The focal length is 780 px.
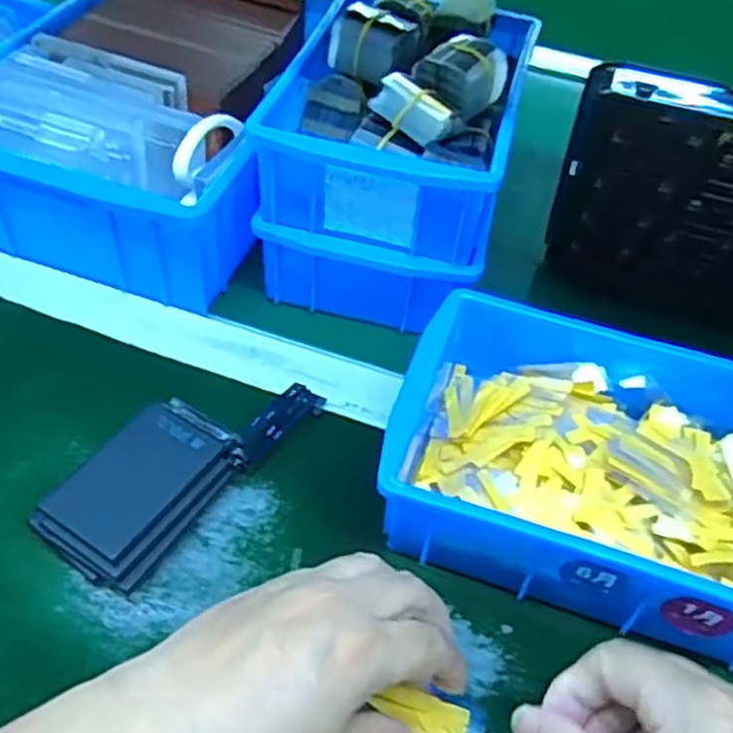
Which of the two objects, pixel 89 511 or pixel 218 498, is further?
pixel 218 498

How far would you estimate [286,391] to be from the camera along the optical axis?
0.44m

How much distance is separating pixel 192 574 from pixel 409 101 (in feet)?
0.86

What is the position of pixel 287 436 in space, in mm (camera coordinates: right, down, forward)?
(-42, 37, 413)

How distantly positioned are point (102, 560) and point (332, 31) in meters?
0.32

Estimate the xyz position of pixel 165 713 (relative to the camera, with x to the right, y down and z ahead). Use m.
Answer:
(-0.064, 0.110, 0.247)

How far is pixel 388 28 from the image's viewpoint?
1.506 ft

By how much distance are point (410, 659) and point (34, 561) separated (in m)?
0.19

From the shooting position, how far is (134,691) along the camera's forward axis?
0.834 feet

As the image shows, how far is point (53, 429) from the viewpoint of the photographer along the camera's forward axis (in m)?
0.41

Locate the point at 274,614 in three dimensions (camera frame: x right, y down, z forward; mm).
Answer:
(-33, 90, 281)

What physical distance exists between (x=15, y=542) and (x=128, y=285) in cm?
17.5

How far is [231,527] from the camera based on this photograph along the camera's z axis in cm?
37.9

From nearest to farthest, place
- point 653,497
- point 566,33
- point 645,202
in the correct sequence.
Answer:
point 653,497 → point 645,202 → point 566,33

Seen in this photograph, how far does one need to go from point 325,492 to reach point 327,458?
0.02 meters

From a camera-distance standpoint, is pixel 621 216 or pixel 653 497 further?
pixel 621 216

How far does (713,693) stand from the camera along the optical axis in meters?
0.24

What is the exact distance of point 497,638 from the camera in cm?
35.2

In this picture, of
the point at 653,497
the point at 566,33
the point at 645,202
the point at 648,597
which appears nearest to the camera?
the point at 648,597

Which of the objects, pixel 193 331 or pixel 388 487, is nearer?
pixel 388 487

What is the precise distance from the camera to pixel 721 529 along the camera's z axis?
0.36 m

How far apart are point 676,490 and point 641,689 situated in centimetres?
14.6

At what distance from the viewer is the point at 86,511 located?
0.35 meters
